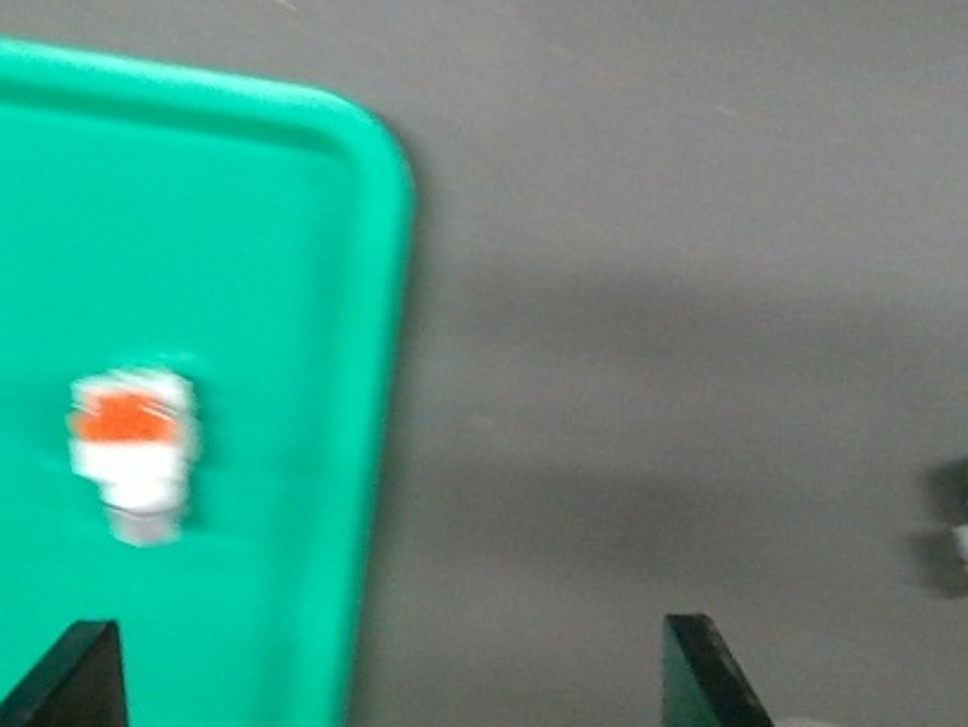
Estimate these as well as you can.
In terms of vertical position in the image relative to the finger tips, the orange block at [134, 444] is further up.
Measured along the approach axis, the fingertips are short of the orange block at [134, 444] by 18.0 centimeters.
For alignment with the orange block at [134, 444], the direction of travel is left.
